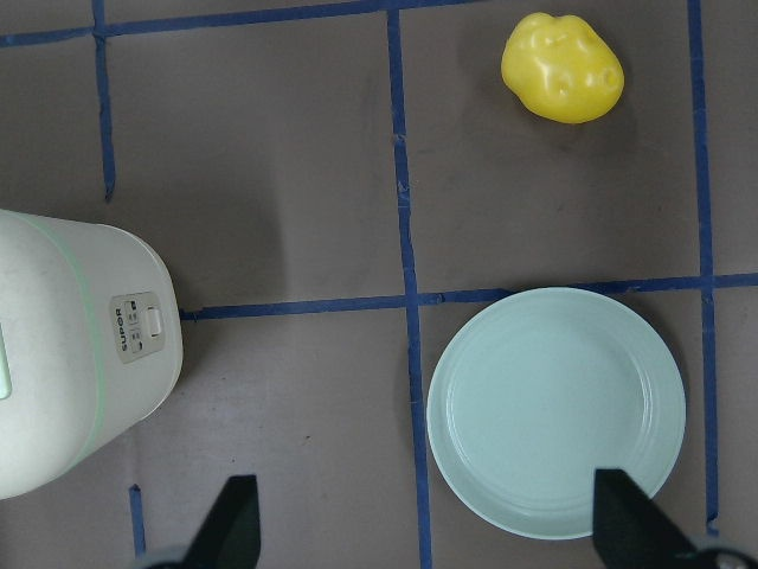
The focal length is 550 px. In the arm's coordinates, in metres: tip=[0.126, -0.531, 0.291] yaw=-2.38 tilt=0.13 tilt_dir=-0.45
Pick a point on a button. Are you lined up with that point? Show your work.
Button: at (154, 321)
Going straight down, the gripper lands at: (413, 356)
Error right in the image ~ -0.183 m
Error up in the image ~ 0.037 m
Image right, in the arm's axes = (cos(yaw), sin(yaw)) = (cos(-2.38), sin(-2.38)) = (-0.724, -0.690)
Image up, in the arm's axes = (-sin(yaw), cos(yaw)) = (0.690, -0.724)
Move = error right * image right + error up * image up = -0.183 * (-0.724, -0.690) + 0.037 * (0.690, -0.724) = (0.158, 0.099) m
New position = tip + move = (0.126, -0.531) + (0.158, 0.099) = (0.284, -0.432) m
Distance to move = sqrt(0.158**2 + 0.099**2) = 0.186 m
Lined up (within 0.02 m)? 0.186 >= 0.02, so no
